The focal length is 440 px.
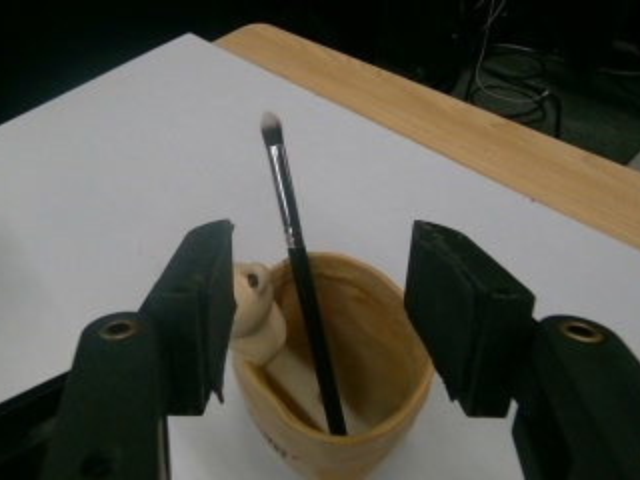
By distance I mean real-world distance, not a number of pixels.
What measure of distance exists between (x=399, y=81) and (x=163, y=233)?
28.2 centimetres

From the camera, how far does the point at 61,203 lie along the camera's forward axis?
1.035 feet

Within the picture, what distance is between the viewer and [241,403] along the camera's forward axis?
0.22 metres

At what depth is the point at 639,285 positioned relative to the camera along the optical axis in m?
0.26

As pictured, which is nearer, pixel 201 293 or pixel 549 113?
pixel 201 293

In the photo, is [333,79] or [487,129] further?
[333,79]

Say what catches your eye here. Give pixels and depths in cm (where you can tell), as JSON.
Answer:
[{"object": "tan cup", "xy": [347, 399]}, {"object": "wooden strip", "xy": [501, 141], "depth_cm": 37.6}, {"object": "black brush", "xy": [295, 249], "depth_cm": 16.8}]

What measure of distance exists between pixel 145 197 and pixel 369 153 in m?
0.17

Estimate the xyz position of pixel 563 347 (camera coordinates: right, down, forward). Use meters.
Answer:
(0.035, 0.016, 0.066)

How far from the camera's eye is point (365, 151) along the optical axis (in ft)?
1.12

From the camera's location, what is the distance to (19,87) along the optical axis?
506 mm

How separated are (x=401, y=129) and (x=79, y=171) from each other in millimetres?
275

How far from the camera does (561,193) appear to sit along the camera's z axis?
0.33m

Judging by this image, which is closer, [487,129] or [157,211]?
[157,211]

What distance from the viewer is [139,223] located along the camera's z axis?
300mm

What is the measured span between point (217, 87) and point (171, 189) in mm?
140

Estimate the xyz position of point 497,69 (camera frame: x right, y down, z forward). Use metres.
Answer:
(0.662, -0.644, 1.689)

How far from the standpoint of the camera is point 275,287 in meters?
0.18
